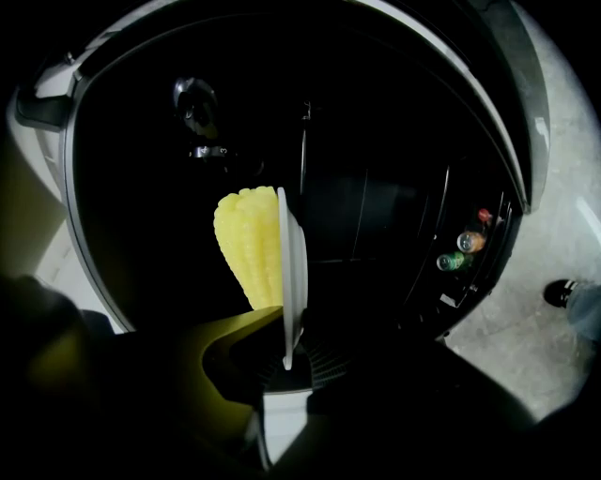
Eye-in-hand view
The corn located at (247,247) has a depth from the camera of 9.9 centimeters.
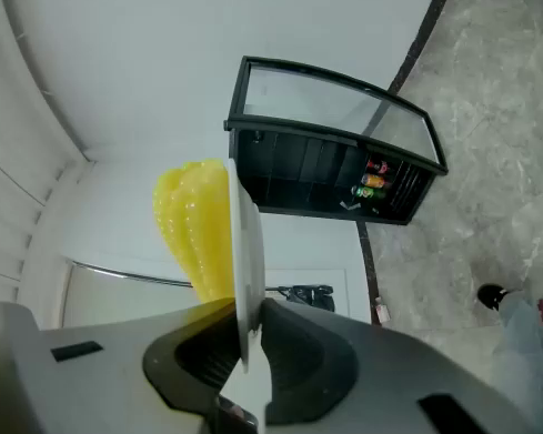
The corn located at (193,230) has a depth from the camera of 10.1 centimeters.
